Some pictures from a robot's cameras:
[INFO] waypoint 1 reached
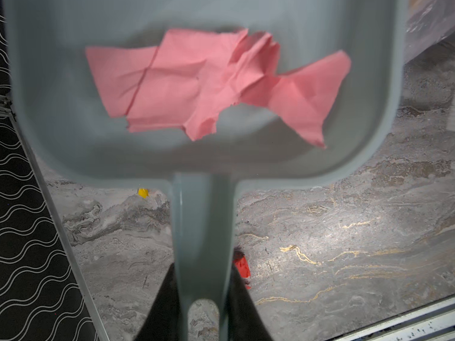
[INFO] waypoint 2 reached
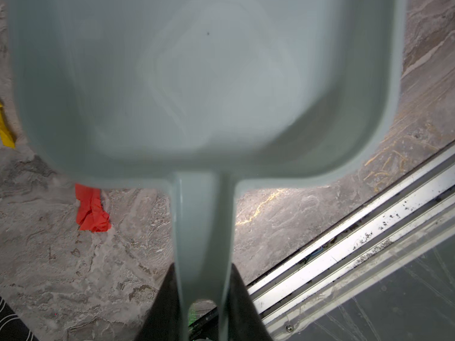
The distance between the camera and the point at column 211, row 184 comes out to 6.9 cm.
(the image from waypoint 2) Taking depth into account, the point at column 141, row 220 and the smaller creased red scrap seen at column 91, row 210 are 7.2 cm apart.
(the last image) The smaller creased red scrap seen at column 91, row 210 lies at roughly 27.9 cm from the camera.
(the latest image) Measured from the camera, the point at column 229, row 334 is 7.1 cm away.
